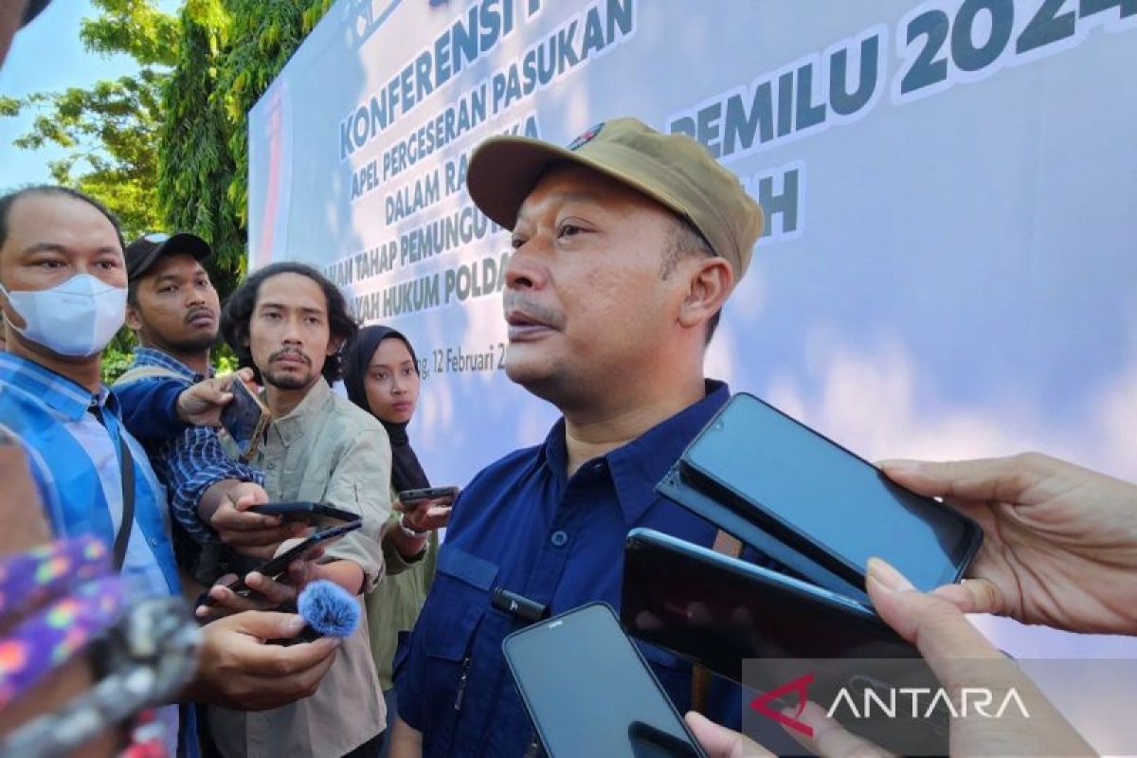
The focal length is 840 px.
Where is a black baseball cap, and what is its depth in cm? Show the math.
Pixel: (160, 248)
Endpoints: (126, 258), (207, 243)
Size in the image = √((207 - 126)² + (258 - 243)²) = 82 px
True size ≈ 18.9 cm
Distance from the camera = focal length · true size / size in the image = 840 · 18.9 / 82 = 193.6 cm
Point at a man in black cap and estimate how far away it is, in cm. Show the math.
Pixel: (161, 380)
Endpoints: (148, 237), (223, 568)
Size in the image = √((223 - 148)² + (568 - 237)²) = 339 px
True size ≈ 68.8 cm
Distance from the camera = focal length · true size / size in the image = 840 · 68.8 / 339 = 170.5 cm
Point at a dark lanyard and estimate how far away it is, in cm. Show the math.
Pixel: (126, 491)
Endpoints: (97, 403), (121, 568)
Size in the image = √((121 - 97)² + (568 - 403)²) = 167 px
True size ≈ 24.8 cm
Distance from the camera = focal length · true size / size in the image = 840 · 24.8 / 167 = 124.7 cm
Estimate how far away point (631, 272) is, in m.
1.08
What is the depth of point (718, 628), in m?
0.81
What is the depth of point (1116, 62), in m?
0.99
